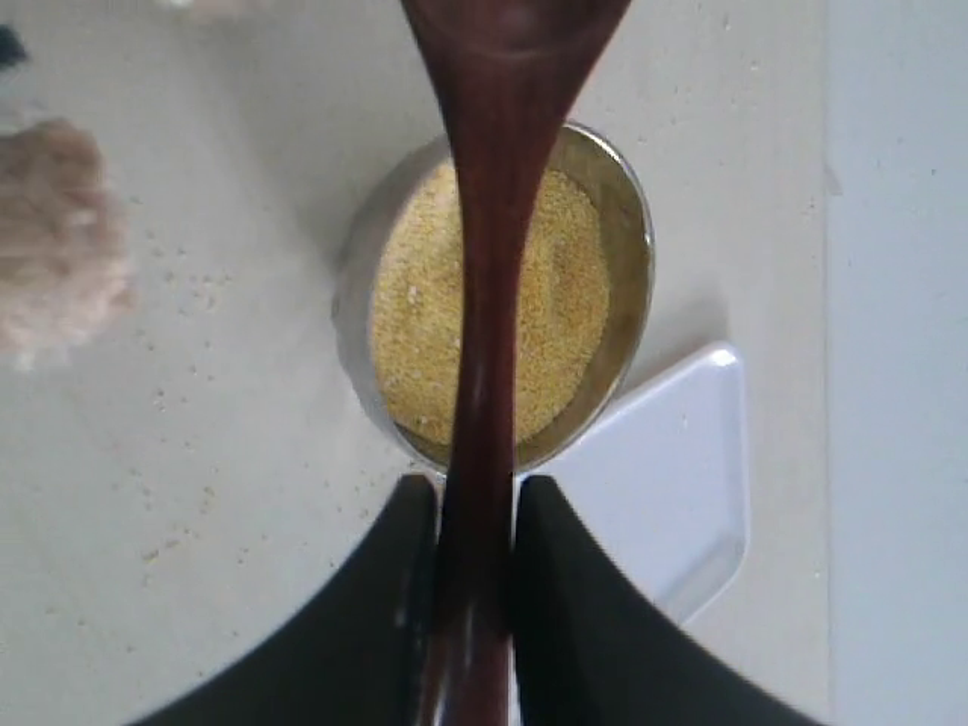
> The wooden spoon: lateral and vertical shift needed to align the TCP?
0.2 inches to the right, 2.8 inches up
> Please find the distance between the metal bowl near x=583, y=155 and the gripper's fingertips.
approximately 7.6 inches
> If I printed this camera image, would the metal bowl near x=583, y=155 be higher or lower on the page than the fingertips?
higher
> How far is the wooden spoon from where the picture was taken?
approximately 4.4 inches
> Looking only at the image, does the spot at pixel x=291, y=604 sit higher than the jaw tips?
no
